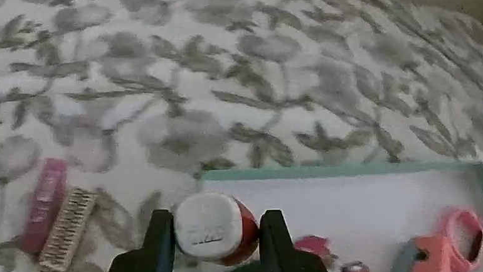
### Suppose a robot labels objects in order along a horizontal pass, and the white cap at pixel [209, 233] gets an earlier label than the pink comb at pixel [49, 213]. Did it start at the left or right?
right

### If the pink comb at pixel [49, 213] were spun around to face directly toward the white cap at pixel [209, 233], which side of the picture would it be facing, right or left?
right

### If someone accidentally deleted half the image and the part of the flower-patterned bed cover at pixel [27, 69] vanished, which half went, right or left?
left

